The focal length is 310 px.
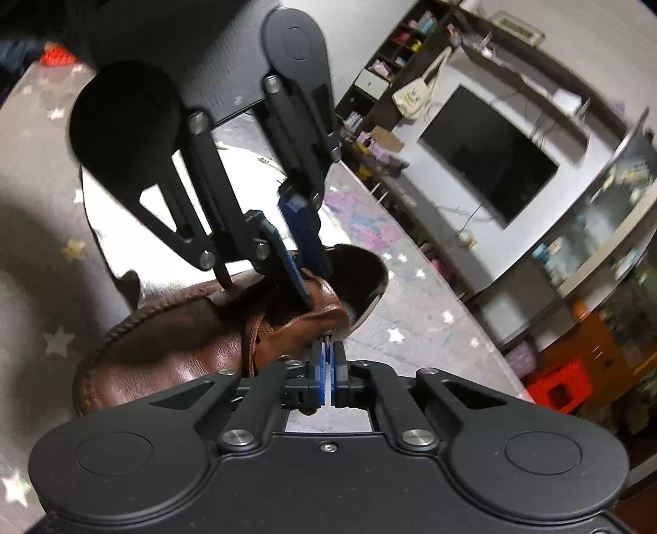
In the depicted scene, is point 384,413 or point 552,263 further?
point 552,263

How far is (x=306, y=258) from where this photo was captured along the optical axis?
0.164 metres

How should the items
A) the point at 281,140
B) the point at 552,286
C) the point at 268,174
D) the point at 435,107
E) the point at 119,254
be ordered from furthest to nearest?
the point at 435,107 > the point at 552,286 > the point at 268,174 > the point at 119,254 > the point at 281,140

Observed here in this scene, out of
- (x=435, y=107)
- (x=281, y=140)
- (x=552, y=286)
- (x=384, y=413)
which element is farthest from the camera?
(x=435, y=107)

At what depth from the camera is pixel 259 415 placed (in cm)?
6.5

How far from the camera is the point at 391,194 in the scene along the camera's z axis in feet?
6.699

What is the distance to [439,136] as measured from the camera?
2.190 metres

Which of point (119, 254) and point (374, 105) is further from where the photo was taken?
point (374, 105)

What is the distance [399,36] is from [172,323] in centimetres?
282.0

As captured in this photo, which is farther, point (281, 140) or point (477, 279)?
point (477, 279)

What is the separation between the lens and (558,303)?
1.453 m

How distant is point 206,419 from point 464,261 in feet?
6.796

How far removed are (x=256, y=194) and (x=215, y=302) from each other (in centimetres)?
25.8

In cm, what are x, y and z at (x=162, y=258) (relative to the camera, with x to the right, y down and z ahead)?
(-14.4, -1.2, 23.7)

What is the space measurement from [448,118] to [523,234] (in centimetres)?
108.8

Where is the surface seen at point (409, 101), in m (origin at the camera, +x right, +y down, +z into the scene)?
(0.666, -1.421, 2.182)

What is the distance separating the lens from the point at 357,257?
9.84 inches

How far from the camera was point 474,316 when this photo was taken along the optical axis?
1921 millimetres

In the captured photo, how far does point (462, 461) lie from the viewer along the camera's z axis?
0.137 feet

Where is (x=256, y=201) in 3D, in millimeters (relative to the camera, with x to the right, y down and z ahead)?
(-92, -91, 376)

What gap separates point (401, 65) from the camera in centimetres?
203.6

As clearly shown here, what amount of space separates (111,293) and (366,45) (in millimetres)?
2696

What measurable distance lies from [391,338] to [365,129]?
247.2 centimetres
